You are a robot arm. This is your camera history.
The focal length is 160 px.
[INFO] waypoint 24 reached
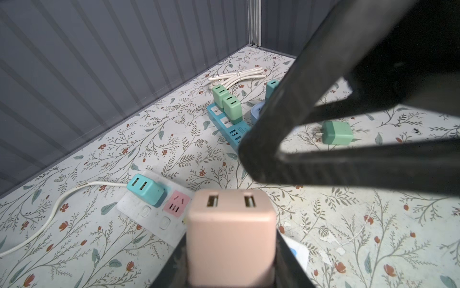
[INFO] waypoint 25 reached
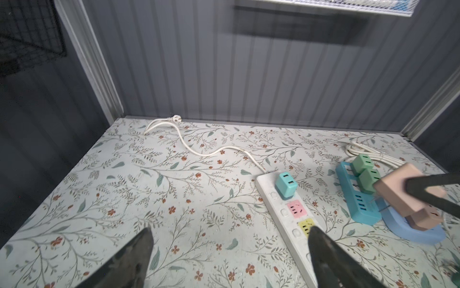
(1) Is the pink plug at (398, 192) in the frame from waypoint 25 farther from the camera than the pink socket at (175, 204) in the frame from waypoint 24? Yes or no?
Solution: No
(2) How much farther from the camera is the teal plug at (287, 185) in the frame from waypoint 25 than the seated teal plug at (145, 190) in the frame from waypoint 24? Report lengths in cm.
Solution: 11.0 centimeters
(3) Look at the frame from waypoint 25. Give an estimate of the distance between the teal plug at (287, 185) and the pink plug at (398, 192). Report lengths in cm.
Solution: 17.8 centimeters
